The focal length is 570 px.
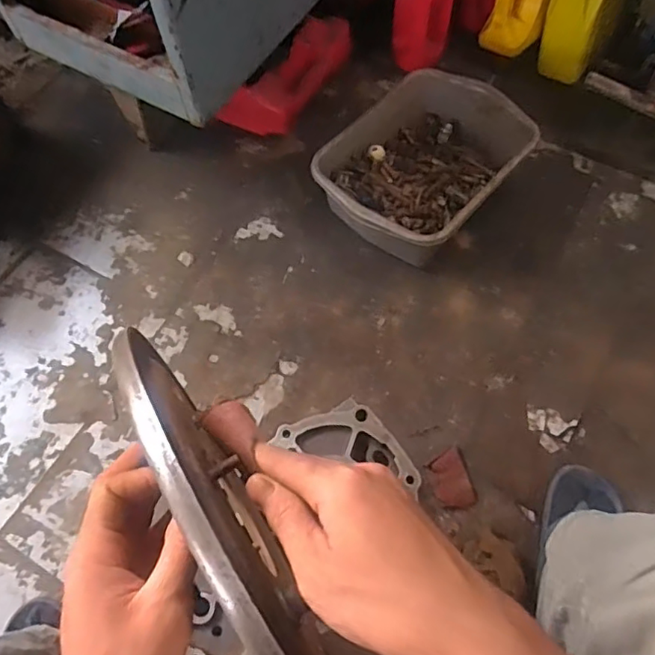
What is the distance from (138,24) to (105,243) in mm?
362

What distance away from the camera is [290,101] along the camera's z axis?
1.033 meters

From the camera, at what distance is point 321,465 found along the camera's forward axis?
0.887 feet

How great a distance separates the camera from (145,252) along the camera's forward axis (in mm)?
995

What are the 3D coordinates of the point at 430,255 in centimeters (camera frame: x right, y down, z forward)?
(17.3, -12.1, 95.4)

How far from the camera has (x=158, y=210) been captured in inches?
40.49

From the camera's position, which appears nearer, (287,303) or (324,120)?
(287,303)

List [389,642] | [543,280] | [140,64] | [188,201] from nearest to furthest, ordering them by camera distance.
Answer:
[389,642] → [140,64] → [543,280] → [188,201]

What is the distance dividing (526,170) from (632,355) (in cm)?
38.5

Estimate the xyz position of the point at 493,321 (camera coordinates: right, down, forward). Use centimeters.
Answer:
(26.6, -1.0, 90.7)

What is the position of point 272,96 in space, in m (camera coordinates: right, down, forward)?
(-0.097, -0.407, 1.002)

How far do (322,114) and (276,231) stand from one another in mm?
276

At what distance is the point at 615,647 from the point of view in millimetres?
344

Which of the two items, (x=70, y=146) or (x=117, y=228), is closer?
(x=117, y=228)

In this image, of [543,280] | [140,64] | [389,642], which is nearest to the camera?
[389,642]

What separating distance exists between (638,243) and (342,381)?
552 mm

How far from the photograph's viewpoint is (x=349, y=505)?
0.831 ft

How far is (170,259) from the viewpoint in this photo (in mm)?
985

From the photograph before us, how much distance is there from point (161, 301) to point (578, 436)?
69.0 cm

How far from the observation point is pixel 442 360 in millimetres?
887

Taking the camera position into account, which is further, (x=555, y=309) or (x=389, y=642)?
(x=555, y=309)

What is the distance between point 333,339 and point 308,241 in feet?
0.655

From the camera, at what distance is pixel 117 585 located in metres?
0.272
